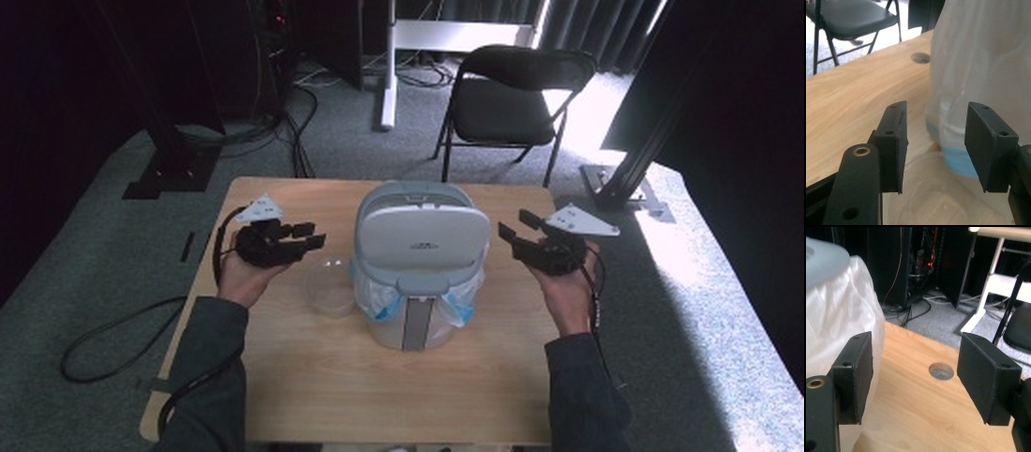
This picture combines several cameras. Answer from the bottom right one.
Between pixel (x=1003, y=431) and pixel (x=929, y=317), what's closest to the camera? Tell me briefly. Pixel (x=1003, y=431), I think.
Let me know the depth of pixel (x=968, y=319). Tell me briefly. Roughly 1.84 m.
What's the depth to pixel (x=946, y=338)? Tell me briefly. Somewhere near 1.57 m.
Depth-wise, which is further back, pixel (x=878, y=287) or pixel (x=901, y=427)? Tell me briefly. Pixel (x=878, y=287), I'd say.
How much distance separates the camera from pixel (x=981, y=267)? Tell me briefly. Maybe 1.84 m.
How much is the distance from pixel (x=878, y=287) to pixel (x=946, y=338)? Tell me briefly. Close to 0.74 m.
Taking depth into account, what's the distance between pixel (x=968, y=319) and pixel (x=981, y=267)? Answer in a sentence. They're about 0.46 m apart.
